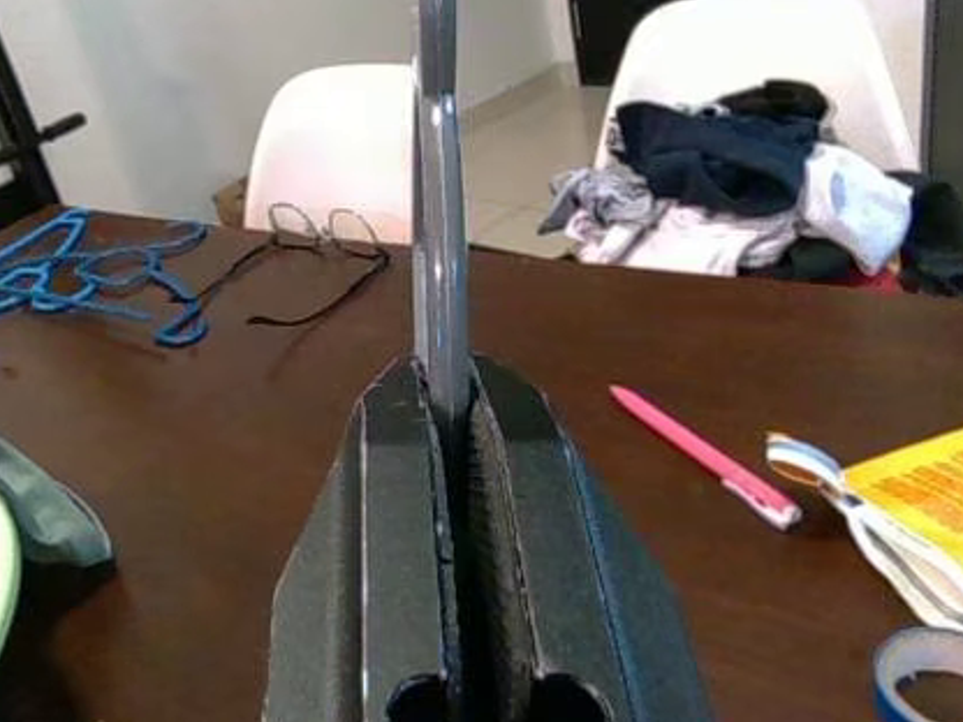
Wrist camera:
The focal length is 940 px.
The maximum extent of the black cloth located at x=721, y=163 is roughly 19 centimeters.
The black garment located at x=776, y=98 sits 101 centimeters from the camera.
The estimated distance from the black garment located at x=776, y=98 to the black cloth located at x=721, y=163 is 17 centimeters.
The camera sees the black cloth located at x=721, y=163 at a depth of 90 centimeters.
